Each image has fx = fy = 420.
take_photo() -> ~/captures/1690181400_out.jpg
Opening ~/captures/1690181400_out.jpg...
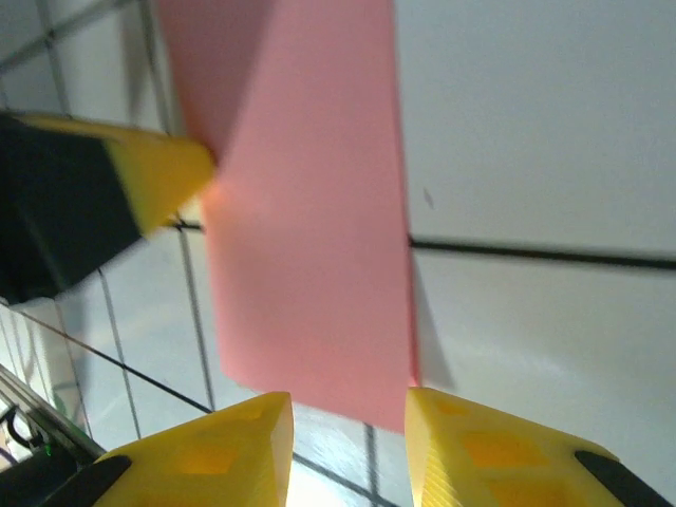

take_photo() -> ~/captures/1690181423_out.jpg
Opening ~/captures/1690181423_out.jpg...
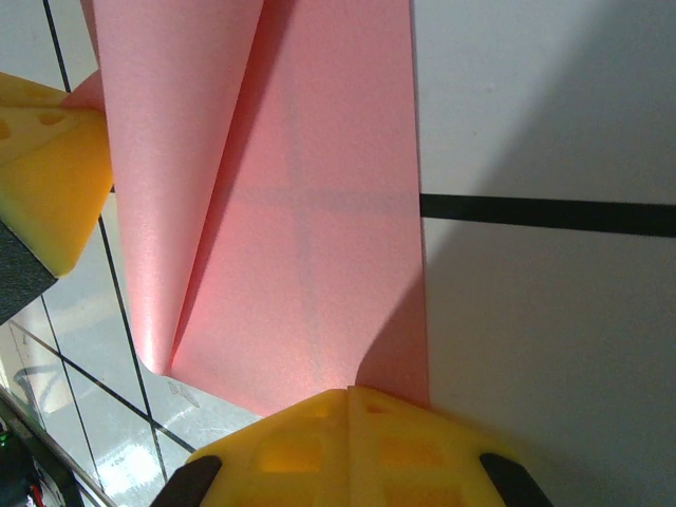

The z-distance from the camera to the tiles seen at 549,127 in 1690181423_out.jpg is 5.4 cm.
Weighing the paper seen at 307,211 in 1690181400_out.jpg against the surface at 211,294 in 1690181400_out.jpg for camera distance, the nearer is the paper seen at 307,211 in 1690181400_out.jpg.
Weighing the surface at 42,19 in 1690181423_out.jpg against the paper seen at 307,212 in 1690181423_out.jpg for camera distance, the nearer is the paper seen at 307,212 in 1690181423_out.jpg.
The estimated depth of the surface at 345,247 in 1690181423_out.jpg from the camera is 8.2 cm.
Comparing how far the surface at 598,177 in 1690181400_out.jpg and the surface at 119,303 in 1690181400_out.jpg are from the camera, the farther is the surface at 119,303 in 1690181400_out.jpg.
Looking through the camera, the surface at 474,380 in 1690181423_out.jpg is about 7.3 cm away.
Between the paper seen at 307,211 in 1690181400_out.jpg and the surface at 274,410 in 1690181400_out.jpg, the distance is 7.8 cm.
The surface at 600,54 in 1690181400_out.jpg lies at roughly 8.4 cm from the camera.
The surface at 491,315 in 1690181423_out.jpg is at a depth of 6.7 cm.
